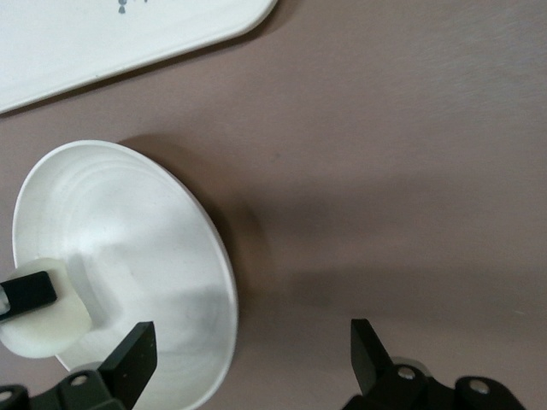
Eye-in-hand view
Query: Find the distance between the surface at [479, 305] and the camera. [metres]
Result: Roughly 0.164 m
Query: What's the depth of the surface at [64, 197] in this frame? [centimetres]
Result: Roughly 24.1 cm
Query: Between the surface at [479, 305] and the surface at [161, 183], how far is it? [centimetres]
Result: Roughly 19.0 cm
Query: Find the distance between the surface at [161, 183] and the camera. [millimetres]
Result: Roughly 209 mm
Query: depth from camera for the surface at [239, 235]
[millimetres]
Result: Roughly 208 mm
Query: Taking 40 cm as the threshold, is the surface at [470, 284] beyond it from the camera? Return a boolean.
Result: False
